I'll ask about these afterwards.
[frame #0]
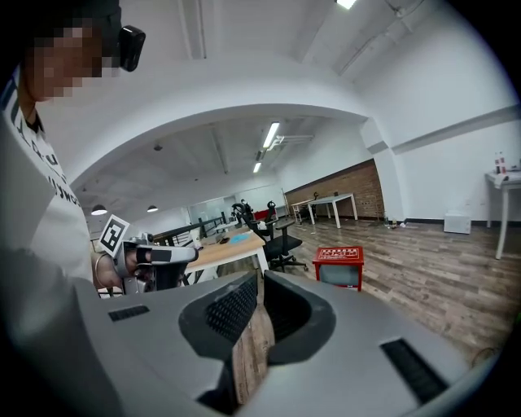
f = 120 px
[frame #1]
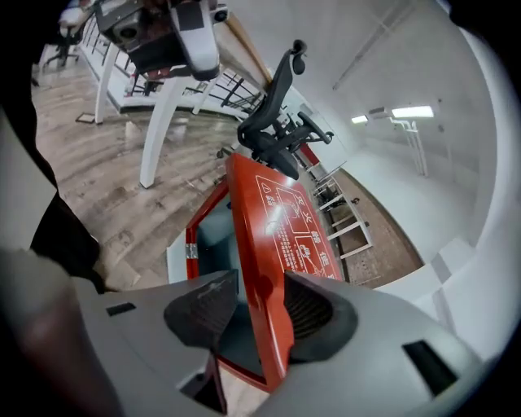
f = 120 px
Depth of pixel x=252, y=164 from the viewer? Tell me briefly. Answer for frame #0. Roughly 6.31 m from the viewpoint.
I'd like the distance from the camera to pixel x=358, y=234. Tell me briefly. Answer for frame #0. 2.07 m.
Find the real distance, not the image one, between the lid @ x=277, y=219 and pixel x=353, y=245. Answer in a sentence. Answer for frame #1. It comes to 3.14 m.
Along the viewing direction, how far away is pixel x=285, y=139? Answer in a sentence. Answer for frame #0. Its depth is about 3.44 m.
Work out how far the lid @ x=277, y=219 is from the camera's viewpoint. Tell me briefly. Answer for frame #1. Somewhere near 0.17 m.
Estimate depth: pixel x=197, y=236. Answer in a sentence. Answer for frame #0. It's about 1.24 m away.
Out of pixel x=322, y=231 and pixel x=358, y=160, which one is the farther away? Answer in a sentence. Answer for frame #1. Pixel x=358, y=160 is further.
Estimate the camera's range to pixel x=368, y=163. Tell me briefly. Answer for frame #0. Maybe 2.15 m.
